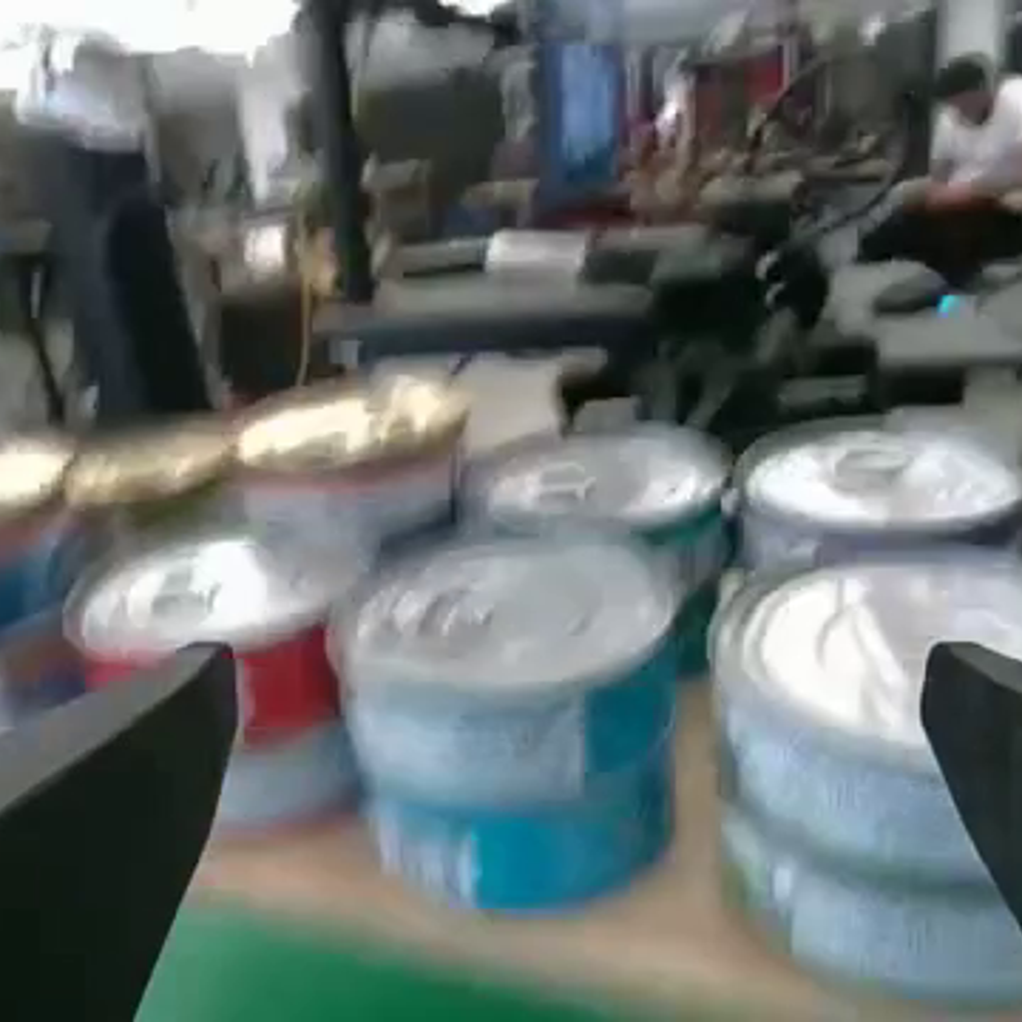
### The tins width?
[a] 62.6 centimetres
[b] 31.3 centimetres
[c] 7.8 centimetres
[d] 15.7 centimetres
c

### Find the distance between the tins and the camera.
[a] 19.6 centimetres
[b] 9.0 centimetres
a

